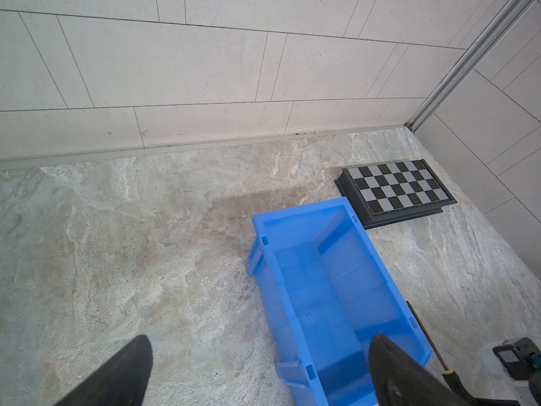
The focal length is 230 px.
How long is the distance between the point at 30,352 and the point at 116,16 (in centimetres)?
40.9

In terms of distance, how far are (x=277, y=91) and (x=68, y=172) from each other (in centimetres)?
41.6

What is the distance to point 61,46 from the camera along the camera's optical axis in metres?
0.303

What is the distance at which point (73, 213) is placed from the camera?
351 mm

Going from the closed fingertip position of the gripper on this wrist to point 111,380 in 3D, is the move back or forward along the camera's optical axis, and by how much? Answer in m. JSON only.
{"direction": "back", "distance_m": 0.029}

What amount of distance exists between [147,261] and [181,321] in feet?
0.325

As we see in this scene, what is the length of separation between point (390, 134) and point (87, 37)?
726 millimetres

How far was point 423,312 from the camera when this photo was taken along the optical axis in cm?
42.5

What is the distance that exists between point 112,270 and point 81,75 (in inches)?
10.86

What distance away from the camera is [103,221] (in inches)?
14.01

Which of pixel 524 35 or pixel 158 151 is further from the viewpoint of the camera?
pixel 524 35

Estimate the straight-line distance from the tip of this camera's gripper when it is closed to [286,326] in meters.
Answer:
0.206

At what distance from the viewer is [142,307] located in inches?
12.15

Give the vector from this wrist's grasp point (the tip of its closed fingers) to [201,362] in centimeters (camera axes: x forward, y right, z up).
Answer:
(20.0, -8.9, -14.6)

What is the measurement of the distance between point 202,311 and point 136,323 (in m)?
0.084

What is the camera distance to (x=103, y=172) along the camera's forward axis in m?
0.400

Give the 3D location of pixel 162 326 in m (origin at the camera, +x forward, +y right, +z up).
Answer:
(0.303, -0.147, -0.157)

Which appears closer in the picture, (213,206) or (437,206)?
(213,206)

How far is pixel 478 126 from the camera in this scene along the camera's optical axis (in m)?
0.661

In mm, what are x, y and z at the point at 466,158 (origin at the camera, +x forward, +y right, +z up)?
(694, 584, 125)

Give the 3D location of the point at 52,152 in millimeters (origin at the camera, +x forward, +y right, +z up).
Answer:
(400, -393, 86)

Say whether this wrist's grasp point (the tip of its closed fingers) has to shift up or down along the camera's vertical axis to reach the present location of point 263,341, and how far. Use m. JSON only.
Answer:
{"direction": "down", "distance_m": 0.136}

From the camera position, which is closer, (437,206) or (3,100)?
(3,100)

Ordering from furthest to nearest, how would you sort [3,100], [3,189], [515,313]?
[515,313], [3,189], [3,100]

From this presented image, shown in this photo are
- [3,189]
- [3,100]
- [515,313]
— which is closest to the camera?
[3,100]

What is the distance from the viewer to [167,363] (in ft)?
0.934

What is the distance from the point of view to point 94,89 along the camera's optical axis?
354 millimetres
